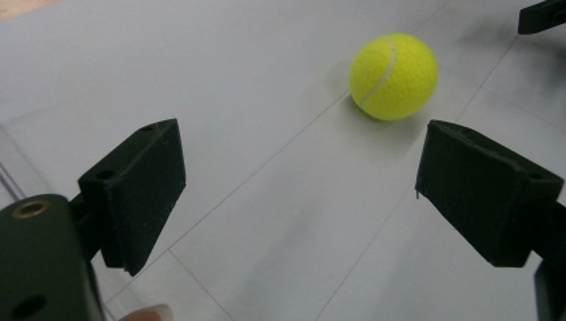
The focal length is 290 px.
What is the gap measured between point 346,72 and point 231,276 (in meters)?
0.211

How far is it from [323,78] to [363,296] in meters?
0.190

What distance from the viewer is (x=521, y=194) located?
0.065 m

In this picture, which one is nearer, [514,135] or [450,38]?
[514,135]

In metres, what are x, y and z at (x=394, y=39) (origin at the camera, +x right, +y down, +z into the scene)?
(0.081, -0.089, 0.211)

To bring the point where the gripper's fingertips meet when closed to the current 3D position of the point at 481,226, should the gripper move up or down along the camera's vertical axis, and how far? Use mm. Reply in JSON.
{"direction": "down", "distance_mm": 22}

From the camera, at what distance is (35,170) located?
19.8 centimetres

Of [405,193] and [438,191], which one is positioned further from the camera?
[405,193]

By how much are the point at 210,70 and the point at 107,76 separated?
0.291ft

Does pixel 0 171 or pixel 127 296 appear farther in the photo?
pixel 0 171

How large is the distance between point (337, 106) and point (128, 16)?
0.239 m

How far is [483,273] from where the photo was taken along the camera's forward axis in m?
0.187

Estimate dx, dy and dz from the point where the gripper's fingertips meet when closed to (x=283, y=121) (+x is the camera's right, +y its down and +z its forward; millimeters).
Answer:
(-4, -28, 133)

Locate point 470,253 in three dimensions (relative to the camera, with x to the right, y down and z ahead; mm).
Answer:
(126, 62, 194)

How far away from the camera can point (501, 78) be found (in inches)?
11.84

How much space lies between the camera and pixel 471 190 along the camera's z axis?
0.077m

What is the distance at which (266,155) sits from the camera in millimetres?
220

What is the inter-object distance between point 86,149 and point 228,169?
0.345 feet

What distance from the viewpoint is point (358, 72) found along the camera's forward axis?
0.221 metres

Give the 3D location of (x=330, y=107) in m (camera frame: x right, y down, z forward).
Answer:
(0.042, -0.047, 0.255)

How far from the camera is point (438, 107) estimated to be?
268 mm

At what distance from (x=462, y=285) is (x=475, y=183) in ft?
0.466

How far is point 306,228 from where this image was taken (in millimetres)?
191

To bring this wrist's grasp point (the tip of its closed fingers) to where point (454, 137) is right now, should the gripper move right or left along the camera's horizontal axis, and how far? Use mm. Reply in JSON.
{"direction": "right", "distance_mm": 44}

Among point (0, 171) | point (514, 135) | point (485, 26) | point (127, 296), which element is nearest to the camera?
point (127, 296)

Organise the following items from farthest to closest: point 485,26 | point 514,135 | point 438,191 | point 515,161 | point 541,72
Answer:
1. point 485,26
2. point 541,72
3. point 514,135
4. point 438,191
5. point 515,161

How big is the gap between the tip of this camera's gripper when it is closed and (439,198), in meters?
0.050
